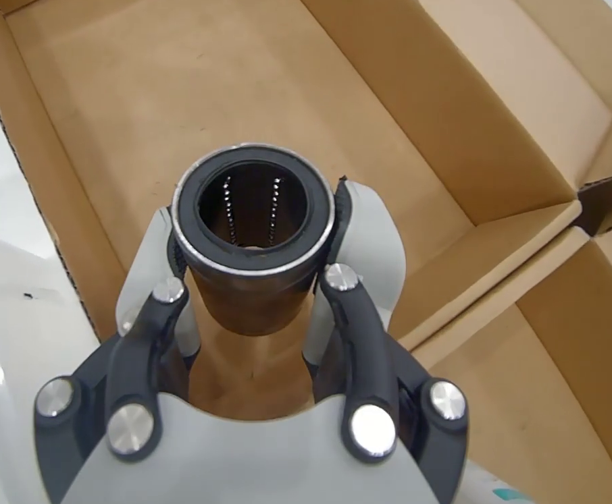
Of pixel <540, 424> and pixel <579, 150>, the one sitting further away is pixel <540, 424>.
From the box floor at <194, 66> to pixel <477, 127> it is 7.1 inches.
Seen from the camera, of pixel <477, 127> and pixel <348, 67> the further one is pixel <348, 67>.
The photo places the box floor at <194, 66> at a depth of 7.9 inches.
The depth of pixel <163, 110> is 7.6 inches.
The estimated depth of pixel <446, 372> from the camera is 8.0 inches.
